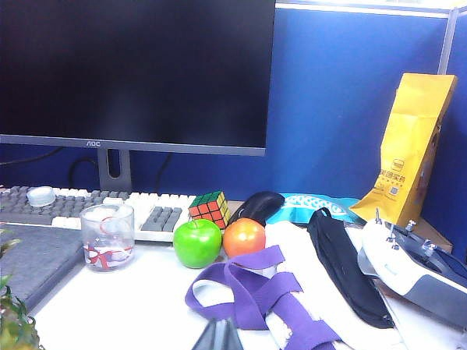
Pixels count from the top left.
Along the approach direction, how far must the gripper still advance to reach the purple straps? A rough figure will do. about 250 millimeters
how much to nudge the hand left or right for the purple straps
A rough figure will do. 8 millimeters right
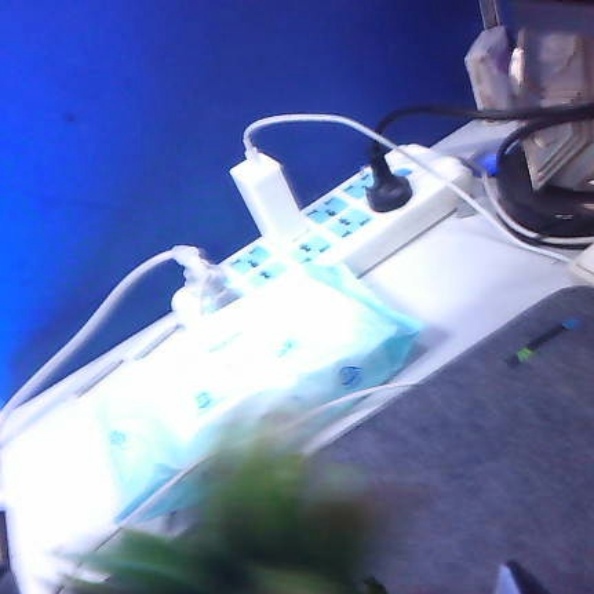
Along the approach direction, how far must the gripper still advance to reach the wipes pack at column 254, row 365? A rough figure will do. about 280 millimeters
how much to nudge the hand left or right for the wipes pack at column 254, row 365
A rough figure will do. 39 millimeters left
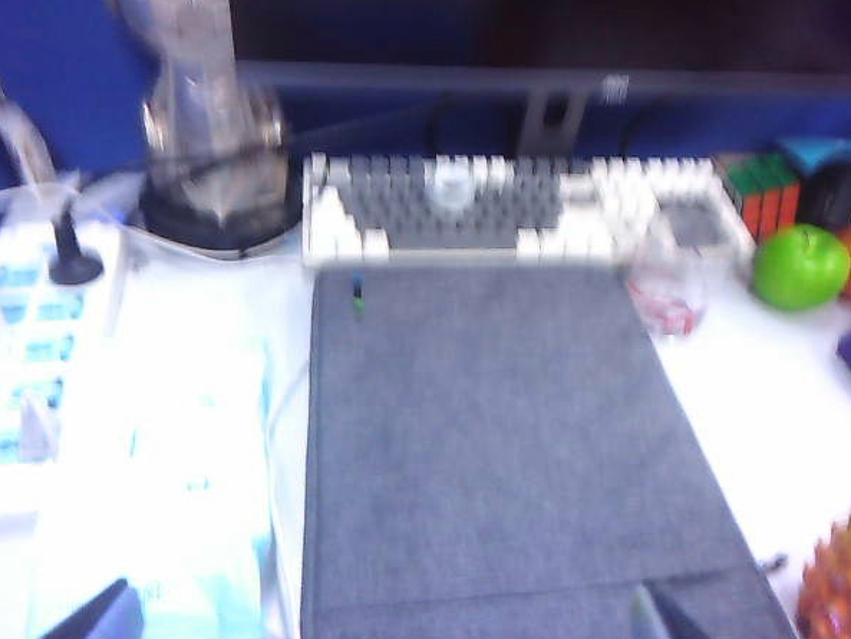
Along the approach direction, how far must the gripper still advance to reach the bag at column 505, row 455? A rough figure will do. about 282 millimeters
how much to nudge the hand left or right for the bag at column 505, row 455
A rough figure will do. 48 millimeters right
